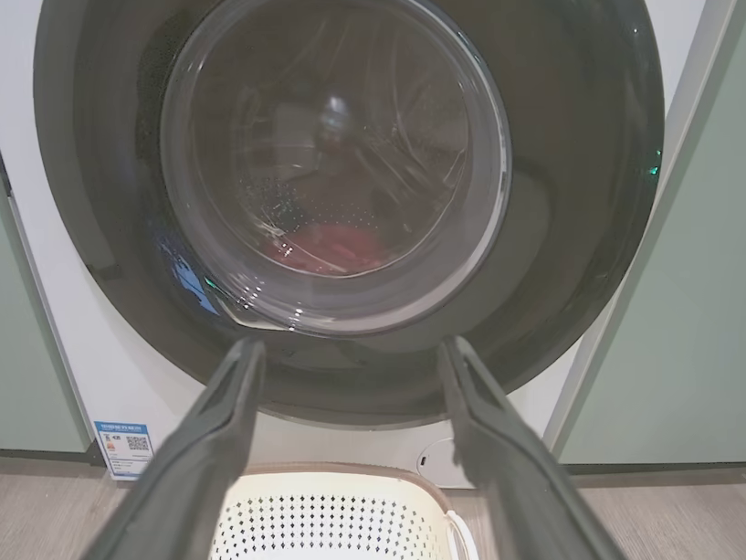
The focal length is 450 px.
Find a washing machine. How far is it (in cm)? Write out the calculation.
Location: (335, 164)
Opposite edges: (22, 233), (642, 233)
Size in pixels = 642 − 22 = 620 px
Physical size ≈ 56.3 cm
Depth = focal length × physical size / size in pixels = 450 × 56.3 / 620 = 40.9 cm
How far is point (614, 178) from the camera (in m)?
0.323
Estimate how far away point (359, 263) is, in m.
0.489
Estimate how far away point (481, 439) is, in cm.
7.9
